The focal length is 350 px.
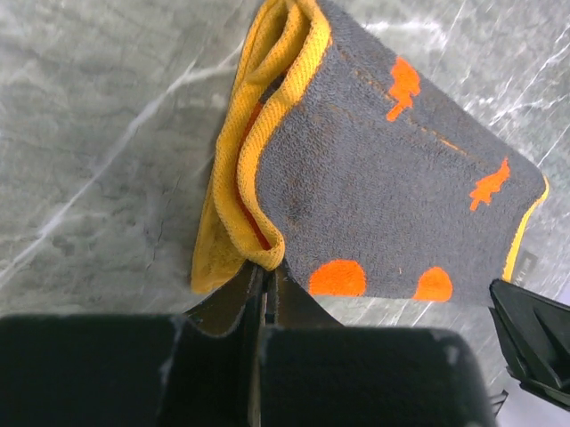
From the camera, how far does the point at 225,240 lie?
6.08 inches

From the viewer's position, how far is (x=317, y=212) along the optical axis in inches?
6.47

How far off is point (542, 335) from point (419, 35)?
23.6 centimetres

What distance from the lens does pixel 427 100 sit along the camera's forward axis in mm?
186

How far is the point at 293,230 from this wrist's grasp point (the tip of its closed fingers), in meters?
0.02

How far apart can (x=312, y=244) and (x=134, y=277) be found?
3.14 inches

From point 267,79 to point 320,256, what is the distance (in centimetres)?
8.4

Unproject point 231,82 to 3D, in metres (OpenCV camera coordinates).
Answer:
(-0.021, -0.053, 0.138)

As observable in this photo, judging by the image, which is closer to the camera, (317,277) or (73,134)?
(73,134)

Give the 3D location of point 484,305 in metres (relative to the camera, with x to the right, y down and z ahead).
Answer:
(0.158, 0.071, 0.271)

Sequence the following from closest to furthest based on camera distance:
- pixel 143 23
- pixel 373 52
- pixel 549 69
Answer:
pixel 143 23, pixel 373 52, pixel 549 69

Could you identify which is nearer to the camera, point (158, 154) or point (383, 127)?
point (158, 154)

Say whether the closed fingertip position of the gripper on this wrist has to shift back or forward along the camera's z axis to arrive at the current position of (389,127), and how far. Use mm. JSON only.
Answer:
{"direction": "forward", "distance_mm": 26}

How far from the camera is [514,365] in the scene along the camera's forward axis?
0.921ft

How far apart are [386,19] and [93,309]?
7.37 inches

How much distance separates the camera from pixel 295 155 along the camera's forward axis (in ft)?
0.49

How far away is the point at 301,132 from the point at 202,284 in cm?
8.2

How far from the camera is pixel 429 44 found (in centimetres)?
19.2

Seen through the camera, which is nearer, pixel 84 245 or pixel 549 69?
pixel 84 245

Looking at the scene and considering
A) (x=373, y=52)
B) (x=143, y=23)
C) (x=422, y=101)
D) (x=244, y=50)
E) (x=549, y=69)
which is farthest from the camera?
(x=549, y=69)

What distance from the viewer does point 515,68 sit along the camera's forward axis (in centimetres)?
25.1

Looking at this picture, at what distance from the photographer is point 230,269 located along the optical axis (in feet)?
0.51

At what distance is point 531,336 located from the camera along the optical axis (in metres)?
0.26

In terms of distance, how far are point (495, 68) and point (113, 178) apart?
25.2 centimetres

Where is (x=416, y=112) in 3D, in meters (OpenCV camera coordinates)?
(0.070, -0.055, 0.183)

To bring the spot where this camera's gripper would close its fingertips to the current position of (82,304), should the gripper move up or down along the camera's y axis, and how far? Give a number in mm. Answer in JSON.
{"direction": "down", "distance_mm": 18}

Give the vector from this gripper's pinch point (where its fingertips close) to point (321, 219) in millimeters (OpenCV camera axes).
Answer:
(24, -16, 17)
